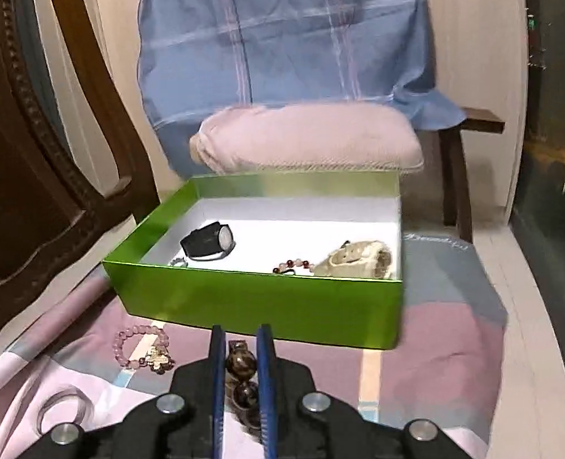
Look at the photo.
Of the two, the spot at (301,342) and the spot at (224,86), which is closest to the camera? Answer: The spot at (301,342)
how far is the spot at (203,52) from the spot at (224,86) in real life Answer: 0.148 m
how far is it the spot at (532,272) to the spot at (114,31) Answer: 1.777 m
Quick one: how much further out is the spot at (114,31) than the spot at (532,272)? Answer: 0.201 m
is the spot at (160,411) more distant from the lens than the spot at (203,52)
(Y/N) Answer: N
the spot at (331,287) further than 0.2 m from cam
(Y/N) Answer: Y
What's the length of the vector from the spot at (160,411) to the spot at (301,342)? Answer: 0.232 m
